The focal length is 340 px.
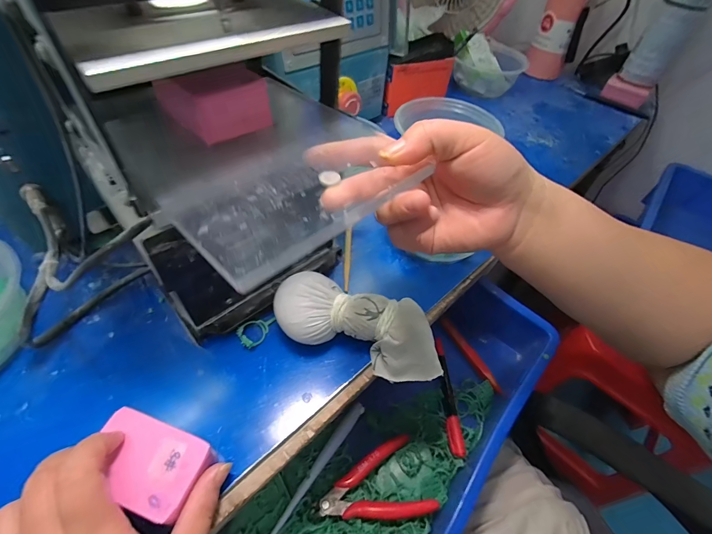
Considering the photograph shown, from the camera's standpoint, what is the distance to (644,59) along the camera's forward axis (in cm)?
58.9

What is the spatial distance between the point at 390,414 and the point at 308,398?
159 millimetres

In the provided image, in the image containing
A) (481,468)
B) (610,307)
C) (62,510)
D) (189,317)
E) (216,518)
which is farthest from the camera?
(481,468)

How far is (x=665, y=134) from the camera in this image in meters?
0.971

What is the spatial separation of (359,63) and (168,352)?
15.80 inches

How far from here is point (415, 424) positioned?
0.393m

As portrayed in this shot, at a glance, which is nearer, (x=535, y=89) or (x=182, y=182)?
(x=182, y=182)

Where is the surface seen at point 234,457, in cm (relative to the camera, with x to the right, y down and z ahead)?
(-8.5, 13.3, 24.1)

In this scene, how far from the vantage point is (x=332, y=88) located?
0.232 m

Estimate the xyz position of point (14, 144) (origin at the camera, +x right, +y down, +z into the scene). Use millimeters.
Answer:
(-258, -93, 261)

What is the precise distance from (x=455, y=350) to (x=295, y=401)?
0.842ft

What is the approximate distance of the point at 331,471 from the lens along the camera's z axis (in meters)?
0.359

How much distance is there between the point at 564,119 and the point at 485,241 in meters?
0.519

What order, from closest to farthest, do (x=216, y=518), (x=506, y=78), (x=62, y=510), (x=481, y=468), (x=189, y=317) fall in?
(x=62, y=510)
(x=216, y=518)
(x=189, y=317)
(x=481, y=468)
(x=506, y=78)

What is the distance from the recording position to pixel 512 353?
460mm

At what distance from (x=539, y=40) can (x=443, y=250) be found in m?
0.687

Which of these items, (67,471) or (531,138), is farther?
(531,138)

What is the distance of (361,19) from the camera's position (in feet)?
1.339

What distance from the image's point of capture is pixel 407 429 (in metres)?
0.390

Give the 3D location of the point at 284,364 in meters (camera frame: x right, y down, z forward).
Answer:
(-0.060, 0.081, 0.289)

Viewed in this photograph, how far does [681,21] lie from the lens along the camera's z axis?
55.0 centimetres

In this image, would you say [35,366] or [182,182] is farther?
[35,366]

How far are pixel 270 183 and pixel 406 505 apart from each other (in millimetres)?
331
